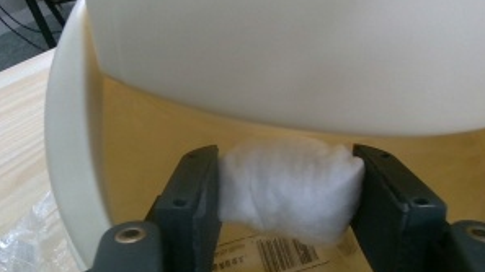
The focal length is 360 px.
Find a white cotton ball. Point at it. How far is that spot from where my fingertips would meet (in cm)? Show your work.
Where the fingertips would meet: pixel (281, 175), depth ≈ 11.4 cm
White cotton ball: pixel (291, 178), depth ≈ 9.3 cm
Forward = object depth - fingertip depth = 9.3 - 11.4 = -2.1 cm
Right of the fingertips ≈ 0.1 cm
Down from the fingertips ≈ 0.0 cm
Total distance = √(forward² + right² + down²) = √((-2.1)² + 0.1² + 0.0²) = 2.1 cm
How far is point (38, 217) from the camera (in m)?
0.202
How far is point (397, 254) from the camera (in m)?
0.074
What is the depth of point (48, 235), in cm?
20.8
